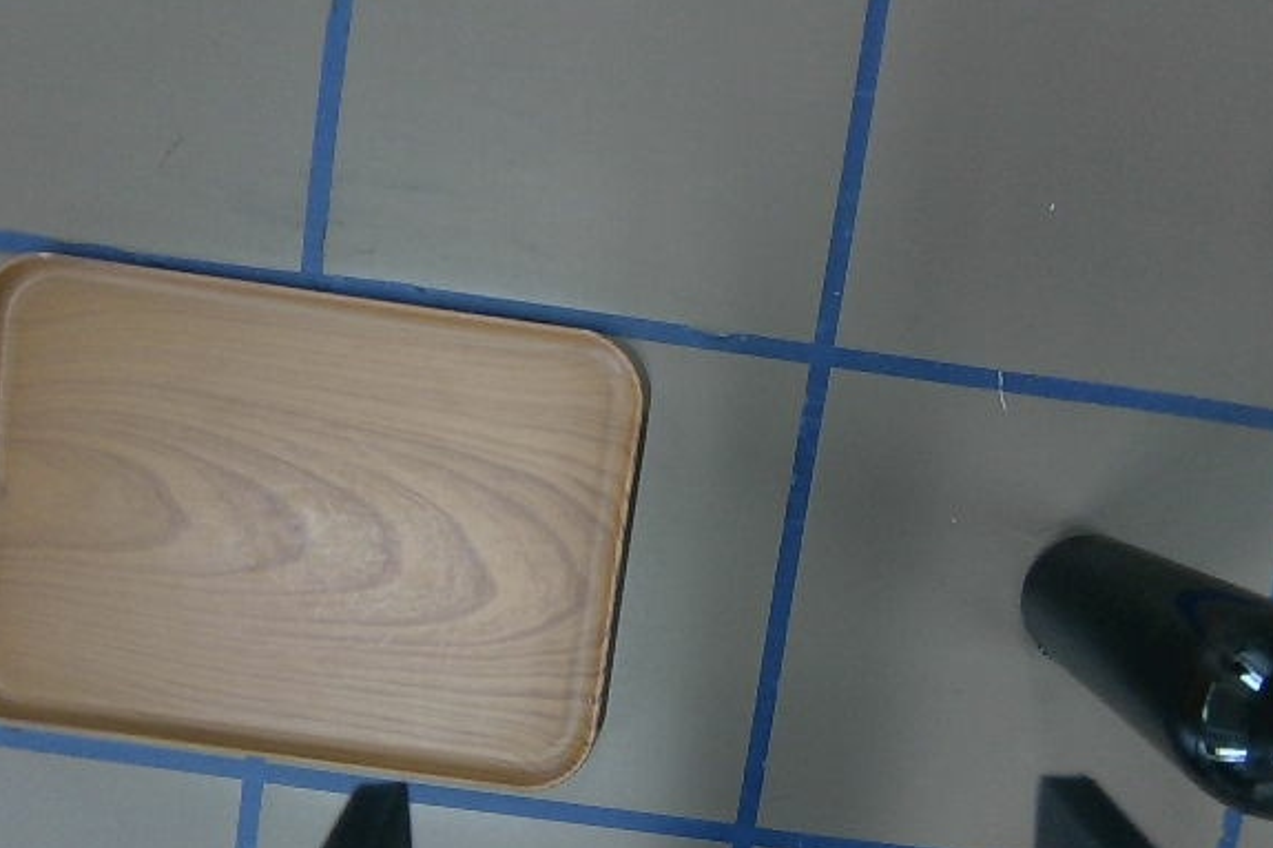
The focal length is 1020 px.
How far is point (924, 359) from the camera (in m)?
0.489
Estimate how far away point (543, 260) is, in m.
0.481
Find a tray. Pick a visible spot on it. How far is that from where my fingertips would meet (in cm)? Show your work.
Where the fingertips would meet: at (716, 805), depth: about 16.0 cm
Tray: at (273, 521), depth: about 48.9 cm
Ahead = object depth - fingertip depth = 48.9 - 16.0 = 32.9 cm
Right of the fingertips: about -18.7 cm
Down from the fingertips: about -1.6 cm
Straight-line distance = sqrt(ahead^2 + right^2 + down^2) = sqrt(32.9^2 + (-18.7)^2 + (-1.6)^2) = 37.9 cm
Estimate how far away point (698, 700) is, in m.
0.503
